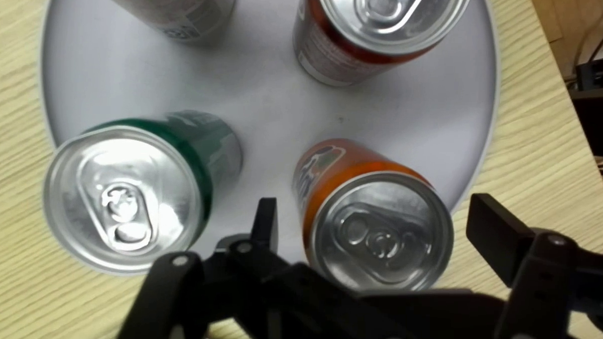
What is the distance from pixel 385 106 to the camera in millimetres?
234

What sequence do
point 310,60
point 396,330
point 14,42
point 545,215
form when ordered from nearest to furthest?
1. point 396,330
2. point 310,60
3. point 14,42
4. point 545,215

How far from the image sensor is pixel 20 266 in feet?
0.777

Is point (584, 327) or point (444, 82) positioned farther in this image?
point (584, 327)

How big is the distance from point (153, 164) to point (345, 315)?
0.278ft

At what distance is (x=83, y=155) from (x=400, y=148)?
179mm

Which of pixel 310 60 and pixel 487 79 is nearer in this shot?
pixel 310 60

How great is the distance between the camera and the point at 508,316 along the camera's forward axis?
0.078 meters

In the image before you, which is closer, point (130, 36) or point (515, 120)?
point (130, 36)

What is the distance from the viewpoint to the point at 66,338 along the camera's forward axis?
244 mm

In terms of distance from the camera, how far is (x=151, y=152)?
0.128m

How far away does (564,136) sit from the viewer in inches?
9.72

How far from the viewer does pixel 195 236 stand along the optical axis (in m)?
0.134

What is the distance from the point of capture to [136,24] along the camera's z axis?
0.218 m

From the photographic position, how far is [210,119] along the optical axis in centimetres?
20.9

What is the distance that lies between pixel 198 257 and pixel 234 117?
0.133 m

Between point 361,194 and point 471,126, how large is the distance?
0.453 ft

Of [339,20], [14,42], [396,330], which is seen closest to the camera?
[396,330]

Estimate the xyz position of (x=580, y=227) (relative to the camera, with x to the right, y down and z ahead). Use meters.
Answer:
(0.195, 0.041, 0.256)

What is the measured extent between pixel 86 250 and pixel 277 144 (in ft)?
0.421

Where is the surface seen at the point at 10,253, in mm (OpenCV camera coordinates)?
(-186, 54, 235)

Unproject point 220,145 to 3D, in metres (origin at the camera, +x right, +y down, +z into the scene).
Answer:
(-0.040, -0.012, 0.180)

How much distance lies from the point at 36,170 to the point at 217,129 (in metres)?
0.126
